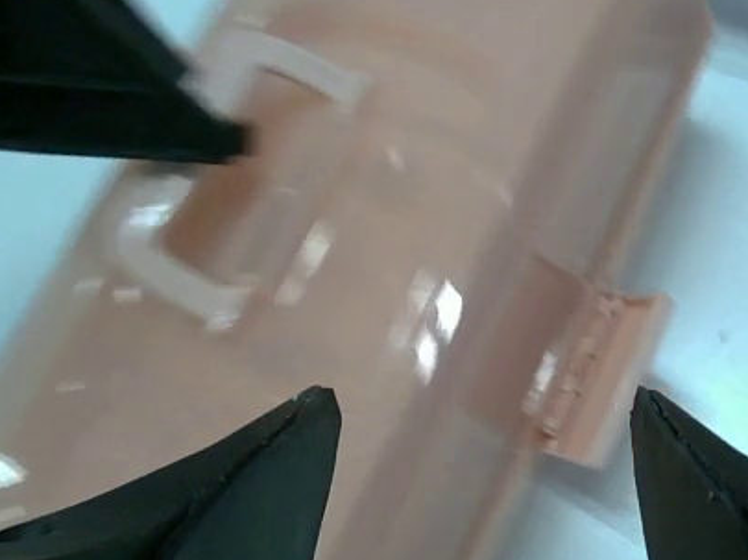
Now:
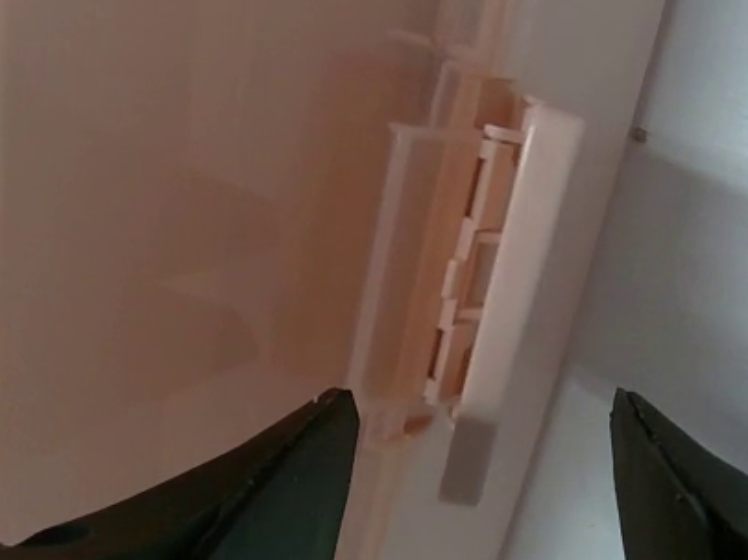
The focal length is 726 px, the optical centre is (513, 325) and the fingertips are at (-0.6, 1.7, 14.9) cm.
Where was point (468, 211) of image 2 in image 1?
[586, 334]
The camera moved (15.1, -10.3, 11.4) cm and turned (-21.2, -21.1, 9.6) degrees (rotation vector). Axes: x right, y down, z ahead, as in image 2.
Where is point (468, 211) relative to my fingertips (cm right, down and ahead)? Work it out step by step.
Same point in image 1: (586, 334)
Lens distortion: small
Without the rotation = (586, 334) rotated by (21.2, 21.1, -9.6) degrees = (875, -6)
Shift in x = 875 - 468 = 407 px
Pixels from centre = 875 - 513 = 362 px
Depth = (focal length * move right - pixels from centre * move ahead) / shift = (726 * 15.1 - 362 * 11.4) / 407 = (10962.6 - 4126.8) / 407 = 6835.8 / 407 = 16.8 cm
Right of the camera = (x - centre x) * depth / focal length = (468 - 513) * 16.8 / 726 = -1.0 cm
Down from the camera = (y - centre y) * depth / focal length = (211 - 325) * 16.8 / 726 = -2.6 cm
Offset = (right, down, depth) - fingertips = (-1.0, -2.6, 16.8) - (-0.6, 1.7, 14.9) = (-0.4, -4.3, 1.9) cm
Between the fingers? no
